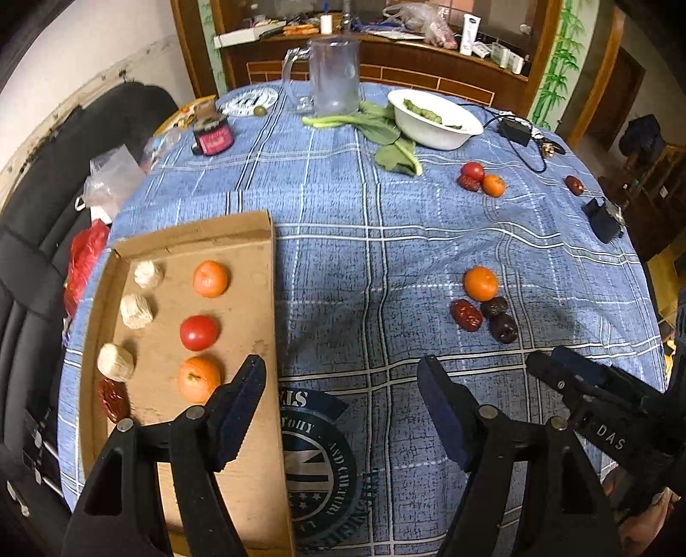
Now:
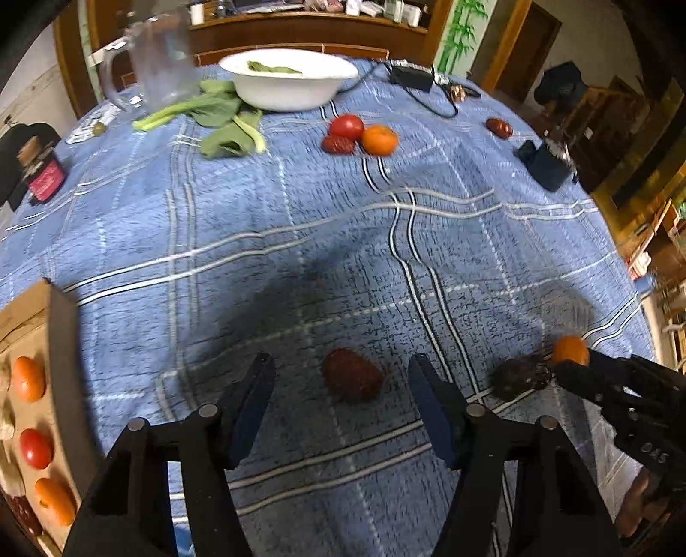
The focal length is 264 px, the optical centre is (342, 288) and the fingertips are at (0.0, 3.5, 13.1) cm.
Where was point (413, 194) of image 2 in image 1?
[512, 226]
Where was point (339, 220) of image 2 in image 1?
[471, 232]
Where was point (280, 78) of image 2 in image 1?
[432, 125]
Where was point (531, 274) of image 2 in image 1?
[574, 292]
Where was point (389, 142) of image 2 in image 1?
[500, 189]
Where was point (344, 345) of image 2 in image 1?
[467, 299]
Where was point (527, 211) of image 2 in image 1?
[582, 252]
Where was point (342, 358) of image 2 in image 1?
[465, 305]
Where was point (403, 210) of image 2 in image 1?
[506, 234]
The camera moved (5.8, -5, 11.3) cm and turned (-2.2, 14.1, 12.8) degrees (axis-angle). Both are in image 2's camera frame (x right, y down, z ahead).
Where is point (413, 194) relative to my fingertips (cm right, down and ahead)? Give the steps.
Same point in image 1: (512, 226)
Lens distortion: too large to triangulate
Depth ≈ 17.2 cm
Right of the camera ≈ 5.1 cm
Down from the camera ≈ -6.6 cm
From the fingertips = (right, down, depth) - fingertips = (5.1, -6.6, 17.2) - (0.0, 3.5, 13.1) = (5.1, -10.1, 4.1) cm
Between the fingers? no
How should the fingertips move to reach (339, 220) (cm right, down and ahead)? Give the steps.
Same point in image 1: (471, 232)
Lens distortion: too large to triangulate
Depth ≈ 15.8 cm
Right of the camera ≈ -0.1 cm
Down from the camera ≈ -4.2 cm
From the fingertips = (right, down, depth) - fingertips = (-0.1, -4.2, 15.8) - (0.0, 3.5, 13.1) = (-0.1, -7.7, 2.7) cm
Between the fingers? no
